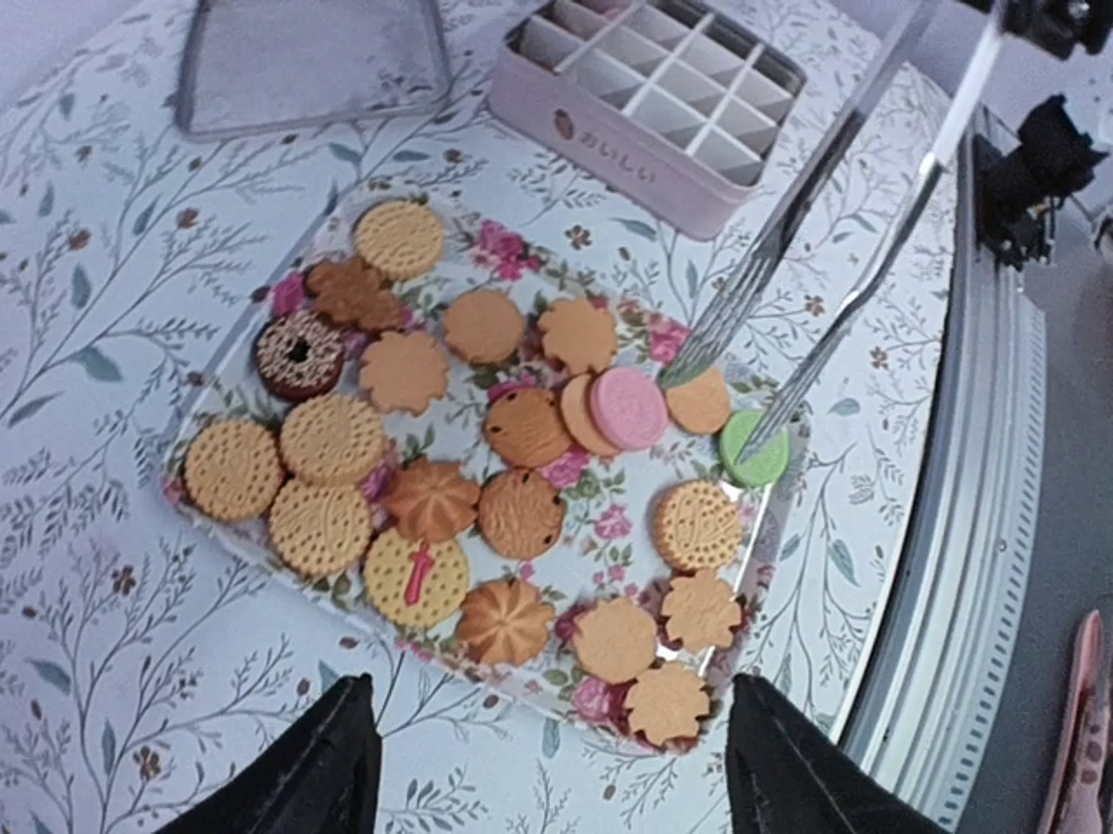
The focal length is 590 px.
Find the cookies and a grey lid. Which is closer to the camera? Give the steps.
Cookies: at (522, 426), depth: about 28.5 cm
Grey lid: at (305, 61), depth: about 33.5 cm
Comparison: 28.5 < 33.5
Answer: cookies
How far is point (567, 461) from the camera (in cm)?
29.3
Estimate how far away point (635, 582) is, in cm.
28.4
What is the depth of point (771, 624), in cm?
29.8
